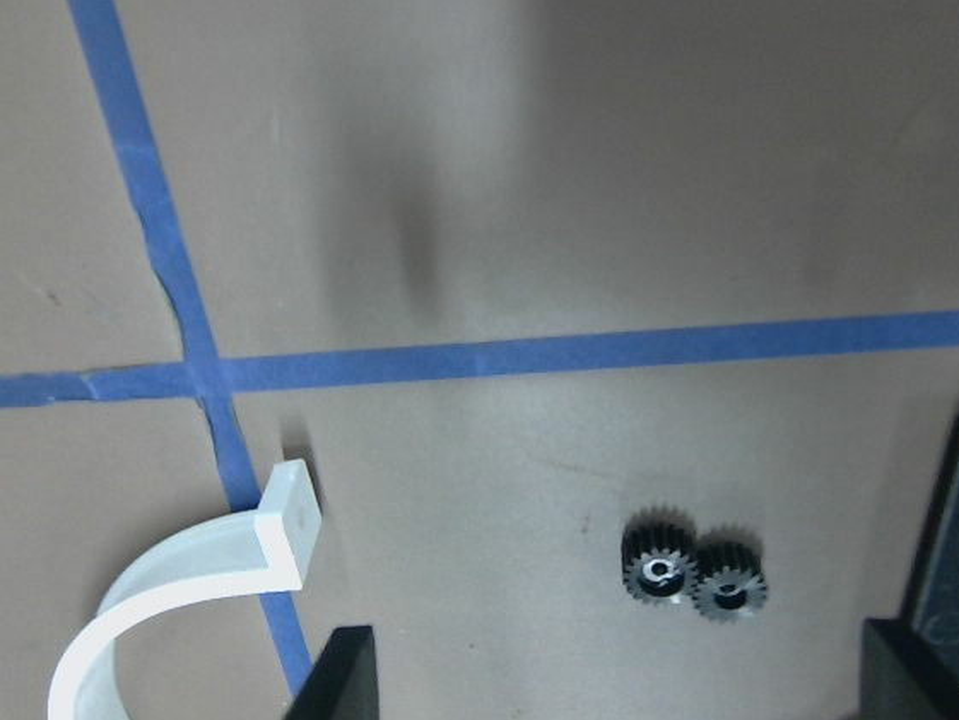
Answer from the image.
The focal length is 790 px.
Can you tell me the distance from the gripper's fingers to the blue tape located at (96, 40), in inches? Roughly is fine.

About 7 inches

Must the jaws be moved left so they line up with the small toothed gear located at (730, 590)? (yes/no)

No

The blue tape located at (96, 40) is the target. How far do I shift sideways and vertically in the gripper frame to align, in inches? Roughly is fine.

4 inches to the left, 5 inches up

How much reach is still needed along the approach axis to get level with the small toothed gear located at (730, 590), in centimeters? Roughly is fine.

About 6 centimeters

